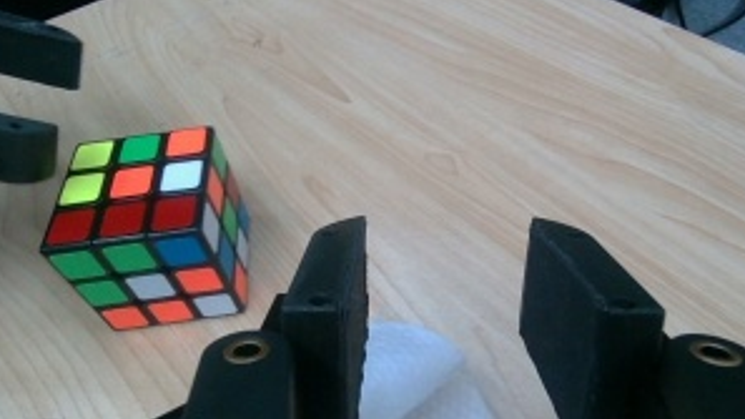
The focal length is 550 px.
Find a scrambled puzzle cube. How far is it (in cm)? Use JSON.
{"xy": [144, 242], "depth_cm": 18.5}
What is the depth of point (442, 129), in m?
0.294
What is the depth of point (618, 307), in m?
0.074
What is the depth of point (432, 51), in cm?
34.1
